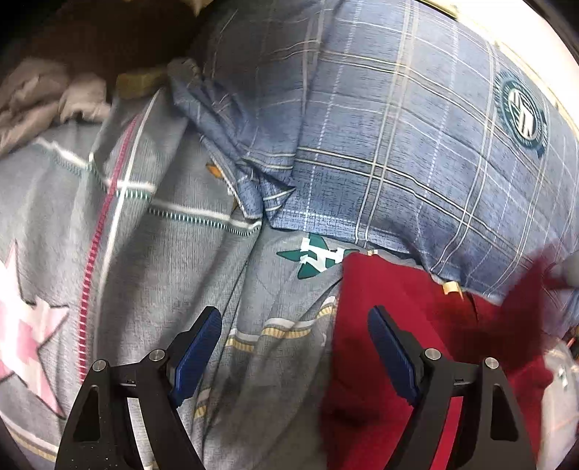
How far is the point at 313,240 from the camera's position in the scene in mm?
292

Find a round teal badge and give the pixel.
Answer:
(522, 114)

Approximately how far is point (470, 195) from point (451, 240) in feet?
0.233

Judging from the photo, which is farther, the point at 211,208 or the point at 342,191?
the point at 342,191

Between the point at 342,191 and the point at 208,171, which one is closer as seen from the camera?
the point at 208,171

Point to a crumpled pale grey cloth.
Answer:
[52, 96]

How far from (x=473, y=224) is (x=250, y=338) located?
32.1 cm

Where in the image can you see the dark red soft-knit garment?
[401, 309]

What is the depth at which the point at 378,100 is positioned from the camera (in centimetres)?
23.9

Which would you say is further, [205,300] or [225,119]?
[225,119]

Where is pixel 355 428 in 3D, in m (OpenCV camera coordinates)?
(0.045, 0.132, 0.110)

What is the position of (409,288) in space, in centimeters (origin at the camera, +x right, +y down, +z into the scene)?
(14.3, 6.3, 24.1)

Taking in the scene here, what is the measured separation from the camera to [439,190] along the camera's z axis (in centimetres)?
25.0

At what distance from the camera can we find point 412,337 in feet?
0.261

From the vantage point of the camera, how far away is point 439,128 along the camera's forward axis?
0.758ft

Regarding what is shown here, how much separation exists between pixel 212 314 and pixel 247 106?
0.812 feet

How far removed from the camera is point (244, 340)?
168 mm

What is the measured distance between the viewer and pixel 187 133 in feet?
0.706

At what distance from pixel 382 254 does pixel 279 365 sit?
0.196 metres

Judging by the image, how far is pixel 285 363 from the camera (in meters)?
0.157
